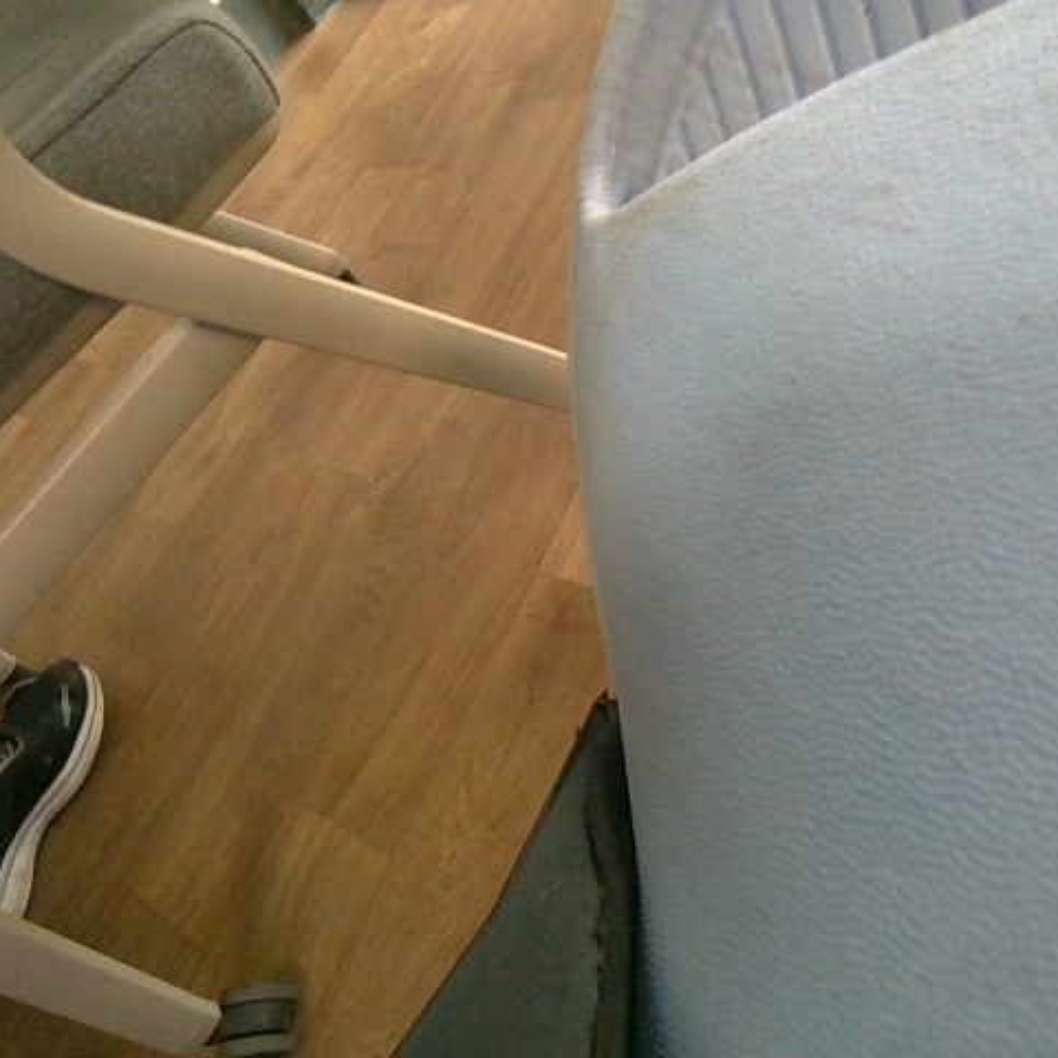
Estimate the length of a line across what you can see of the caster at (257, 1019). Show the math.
Actual span ≈ 4.7 cm
Endpoints: (221, 1019), (294, 1019)
Span in the image = 294 − 221 = 73 px
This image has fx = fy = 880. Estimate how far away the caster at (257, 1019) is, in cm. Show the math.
Distance from the camera = focal length × actual span ÷ span in the image = 880 × 4.7 ÷ 73 = 56.7 cm
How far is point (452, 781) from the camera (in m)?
0.633
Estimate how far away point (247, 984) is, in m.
0.616
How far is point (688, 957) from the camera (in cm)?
6.5
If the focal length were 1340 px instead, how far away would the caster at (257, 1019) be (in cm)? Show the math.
Distance from the camera = focal length × actual span ÷ span in the image = 1340 × 4.7 ÷ 73 = 86.3 cm
